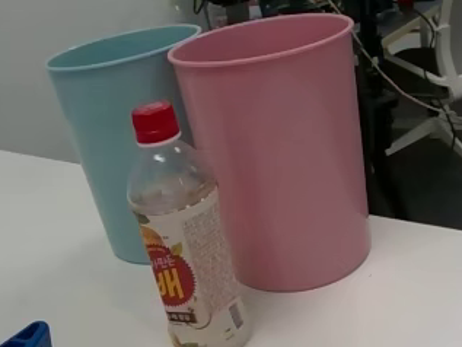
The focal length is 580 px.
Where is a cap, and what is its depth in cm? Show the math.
Pixel: (156, 123)
Endpoints: (135, 129), (175, 116)
Span in pixels = sqrt((175 - 135)**2 + (129 - 116)**2) = 42 px
Physical span ~ 3.0 cm
Depth = focal length * physical span / span in pixels = 580 * 3.0 / 42 = 41.4 cm
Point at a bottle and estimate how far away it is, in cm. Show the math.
Pixel: (175, 203)
Endpoints: (144, 244), (218, 221)
Span in pixels = sqrt((218 - 144)**2 + (244 - 221)**2) = 77 px
Physical span ~ 5.7 cm
Depth = focal length * physical span / span in pixels = 580 * 5.7 / 77 = 42.9 cm
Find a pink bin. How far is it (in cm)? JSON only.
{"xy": [280, 123], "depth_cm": 45.4}
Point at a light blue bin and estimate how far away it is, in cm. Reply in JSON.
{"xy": [99, 89], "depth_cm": 52.8}
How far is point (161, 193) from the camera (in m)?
0.41
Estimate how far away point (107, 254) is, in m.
0.65
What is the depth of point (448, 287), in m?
0.49
